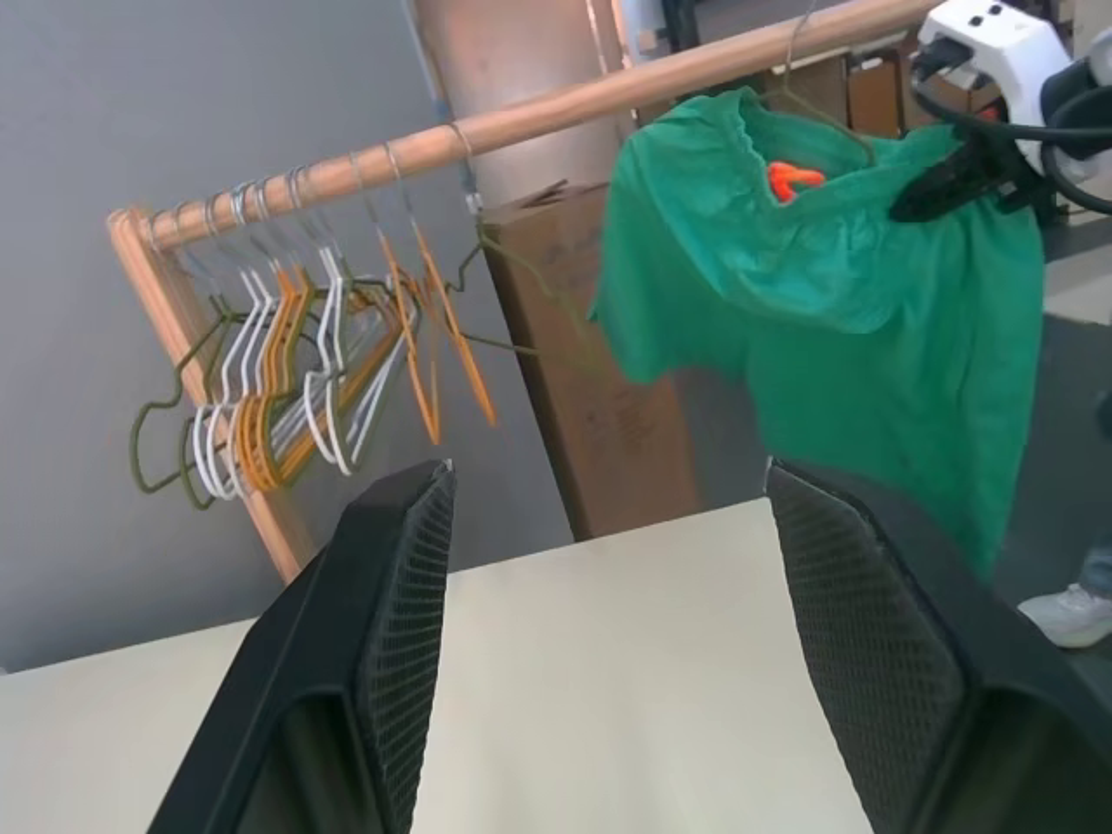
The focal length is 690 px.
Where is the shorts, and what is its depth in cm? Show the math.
Location: (836, 304)
Endpoints: (618, 157), (1035, 391)
Span in the image = √((1035 − 618)² + (391 − 157)²) = 478 px
Actual span ≈ 31.7 cm
Depth = focal length × actual span / span in the image = 690 × 31.7 / 478 = 45.8 cm
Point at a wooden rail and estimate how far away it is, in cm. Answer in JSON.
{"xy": [523, 125], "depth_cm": 45.6}
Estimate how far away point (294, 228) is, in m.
0.492
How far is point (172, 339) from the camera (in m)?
0.483
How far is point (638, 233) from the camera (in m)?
0.502
